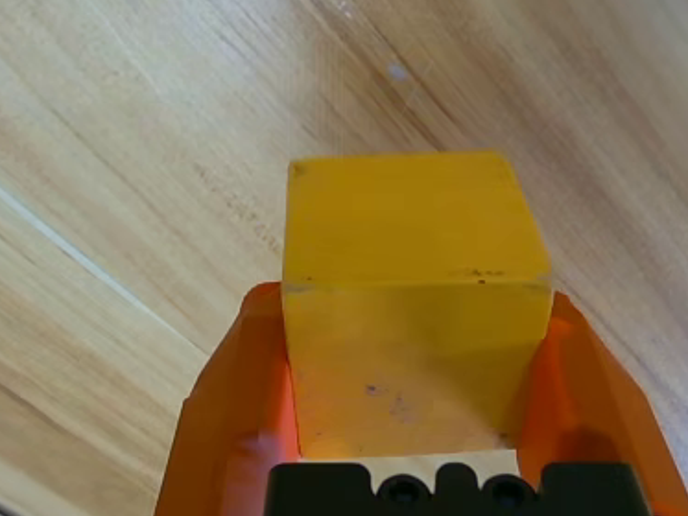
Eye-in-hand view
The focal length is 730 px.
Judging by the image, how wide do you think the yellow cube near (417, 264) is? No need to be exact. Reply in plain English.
The real-world width of the yellow cube near (417, 264) is close to 4 centimetres.
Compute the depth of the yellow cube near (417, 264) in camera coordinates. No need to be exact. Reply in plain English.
Measured from the camera, the yellow cube near (417, 264) is 11 centimetres away.
